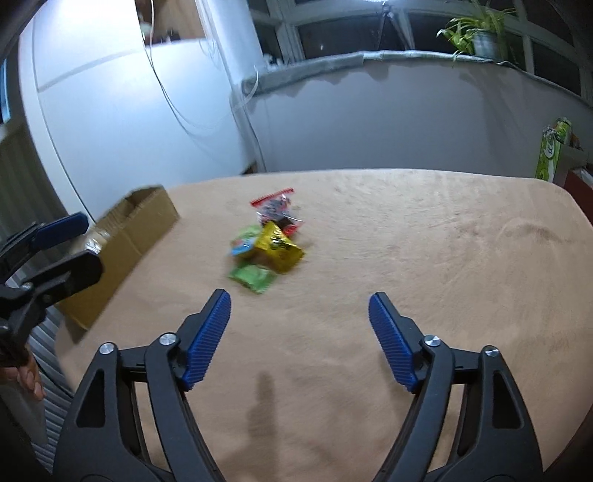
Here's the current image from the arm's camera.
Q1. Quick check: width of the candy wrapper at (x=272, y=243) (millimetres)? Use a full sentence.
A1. The real-world width of the candy wrapper at (x=272, y=243) is close to 28 millimetres.

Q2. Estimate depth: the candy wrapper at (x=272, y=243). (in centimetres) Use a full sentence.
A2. From the lens, the candy wrapper at (x=272, y=243) is about 21.0 centimetres away.

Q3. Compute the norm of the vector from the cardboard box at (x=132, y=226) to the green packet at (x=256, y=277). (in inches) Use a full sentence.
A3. Taking depth into account, the cardboard box at (x=132, y=226) and the green packet at (x=256, y=277) are 8.4 inches apart.

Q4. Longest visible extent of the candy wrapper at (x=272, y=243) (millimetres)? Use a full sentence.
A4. From one end to the other, the candy wrapper at (x=272, y=243) is roughly 43 millimetres.

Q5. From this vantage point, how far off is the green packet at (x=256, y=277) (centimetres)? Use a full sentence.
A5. In camera coordinates, the green packet at (x=256, y=277) has a depth of 20.7 centimetres.

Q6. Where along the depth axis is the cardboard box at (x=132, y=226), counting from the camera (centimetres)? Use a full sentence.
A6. The camera is separated from the cardboard box at (x=132, y=226) by 26.6 centimetres.

